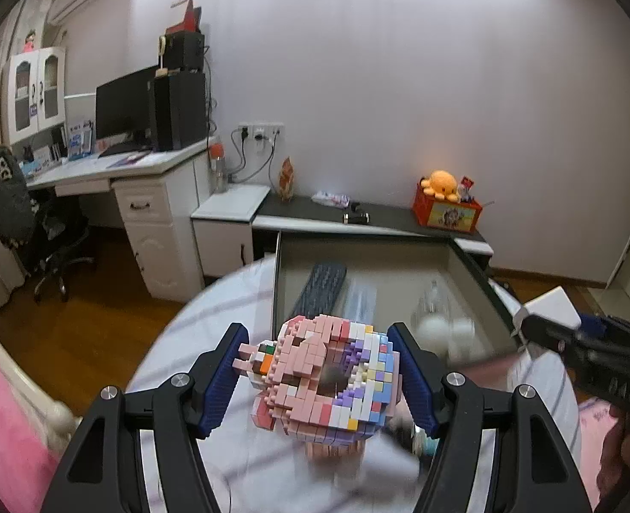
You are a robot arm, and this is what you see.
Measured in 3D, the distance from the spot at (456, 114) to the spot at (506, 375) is 133 cm.
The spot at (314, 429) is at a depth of 7 cm.
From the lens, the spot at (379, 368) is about 8 cm away.
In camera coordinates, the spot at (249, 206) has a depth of 120 cm.
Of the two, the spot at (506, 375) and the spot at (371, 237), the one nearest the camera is the spot at (506, 375).
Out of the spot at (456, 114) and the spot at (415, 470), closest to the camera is the spot at (415, 470).
